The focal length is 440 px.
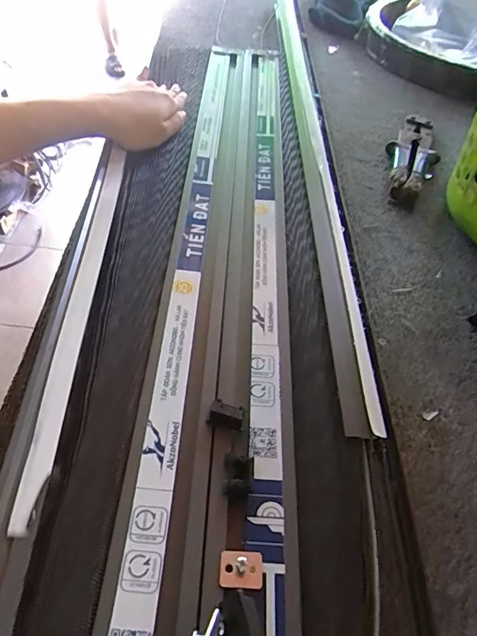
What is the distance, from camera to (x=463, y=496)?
11.02 inches

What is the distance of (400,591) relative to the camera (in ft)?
0.814

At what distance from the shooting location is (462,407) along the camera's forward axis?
0.319 m

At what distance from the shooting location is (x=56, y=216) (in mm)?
1977

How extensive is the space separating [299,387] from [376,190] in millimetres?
282

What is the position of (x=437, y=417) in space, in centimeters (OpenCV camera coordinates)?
(13.8, 7.0, 31.2)

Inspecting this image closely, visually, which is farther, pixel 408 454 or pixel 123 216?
pixel 123 216

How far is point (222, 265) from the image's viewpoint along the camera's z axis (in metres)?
0.363

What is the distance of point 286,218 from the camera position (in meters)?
0.411

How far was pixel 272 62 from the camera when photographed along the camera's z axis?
618 millimetres

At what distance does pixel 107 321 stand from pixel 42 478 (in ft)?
0.377

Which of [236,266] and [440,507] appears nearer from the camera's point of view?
[440,507]

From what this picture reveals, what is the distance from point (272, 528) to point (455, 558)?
4.35 inches

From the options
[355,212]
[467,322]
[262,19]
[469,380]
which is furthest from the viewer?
[262,19]

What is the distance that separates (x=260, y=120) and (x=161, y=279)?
0.277 metres

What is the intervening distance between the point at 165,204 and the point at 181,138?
111 millimetres

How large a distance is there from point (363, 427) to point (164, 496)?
12.7cm

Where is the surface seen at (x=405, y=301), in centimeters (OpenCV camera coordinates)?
(14.4, -1.4, 38.5)

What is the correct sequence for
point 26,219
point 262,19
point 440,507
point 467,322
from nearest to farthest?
1. point 440,507
2. point 467,322
3. point 262,19
4. point 26,219

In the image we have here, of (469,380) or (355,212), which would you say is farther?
(355,212)

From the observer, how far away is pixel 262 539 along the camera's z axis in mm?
234

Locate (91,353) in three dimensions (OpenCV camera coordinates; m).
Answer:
(-0.101, 0.024, 0.301)

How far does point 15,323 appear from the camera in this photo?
5.141 feet
